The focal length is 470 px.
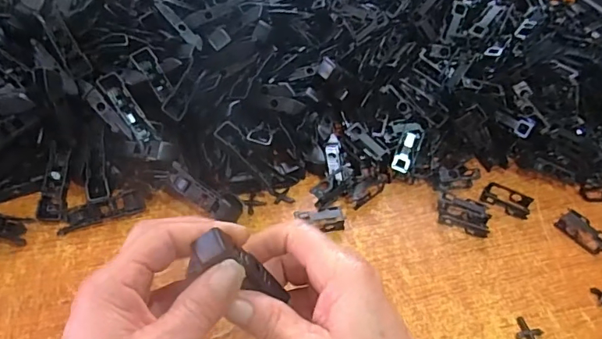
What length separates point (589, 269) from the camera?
0.379 metres

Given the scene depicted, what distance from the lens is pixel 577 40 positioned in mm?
515

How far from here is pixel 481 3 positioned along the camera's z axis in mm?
453

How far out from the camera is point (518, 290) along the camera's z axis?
36.0cm

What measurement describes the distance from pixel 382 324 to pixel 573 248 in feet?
0.773

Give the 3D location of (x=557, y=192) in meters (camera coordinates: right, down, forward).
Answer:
(0.234, 0.021, 0.438)

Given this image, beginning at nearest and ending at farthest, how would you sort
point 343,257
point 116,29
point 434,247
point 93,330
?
point 93,330, point 343,257, point 434,247, point 116,29

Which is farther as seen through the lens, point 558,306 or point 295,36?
point 295,36

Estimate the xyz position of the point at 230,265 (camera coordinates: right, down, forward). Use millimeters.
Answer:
(-37, 51, 249)

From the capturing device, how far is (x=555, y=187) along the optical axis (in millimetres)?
441

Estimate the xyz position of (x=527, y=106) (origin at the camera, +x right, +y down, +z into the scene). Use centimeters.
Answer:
(20.6, -5.7, 43.5)

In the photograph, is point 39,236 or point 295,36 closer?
point 39,236

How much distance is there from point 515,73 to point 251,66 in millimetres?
248

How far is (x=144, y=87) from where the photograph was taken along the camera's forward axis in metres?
0.399

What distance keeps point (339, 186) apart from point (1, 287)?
26.2 cm

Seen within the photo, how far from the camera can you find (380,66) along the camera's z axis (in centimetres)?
45.5

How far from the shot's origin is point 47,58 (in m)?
0.388

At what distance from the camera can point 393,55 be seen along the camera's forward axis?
461mm

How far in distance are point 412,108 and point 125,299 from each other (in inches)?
12.25

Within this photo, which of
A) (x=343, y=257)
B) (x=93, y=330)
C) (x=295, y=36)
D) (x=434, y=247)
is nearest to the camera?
(x=93, y=330)

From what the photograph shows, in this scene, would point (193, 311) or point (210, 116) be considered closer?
point (193, 311)

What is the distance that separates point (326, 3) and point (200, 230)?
34.4cm

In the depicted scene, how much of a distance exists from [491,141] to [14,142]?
41.4 centimetres
